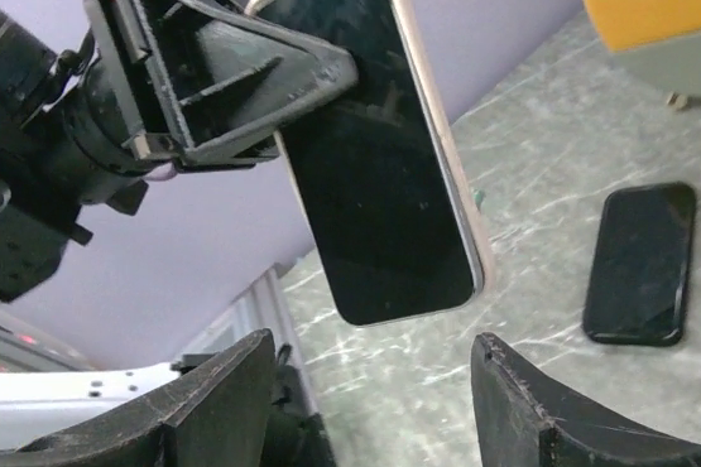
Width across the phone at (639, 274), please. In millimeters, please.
Just about 76 mm.

